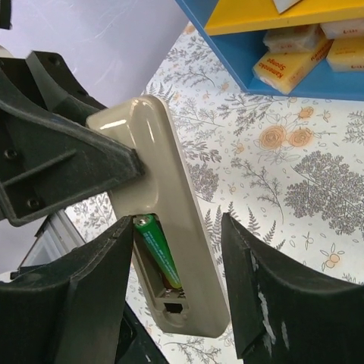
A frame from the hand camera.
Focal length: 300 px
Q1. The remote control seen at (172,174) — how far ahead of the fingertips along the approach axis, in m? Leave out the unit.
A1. 0.013

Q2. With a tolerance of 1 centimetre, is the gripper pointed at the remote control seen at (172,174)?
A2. No

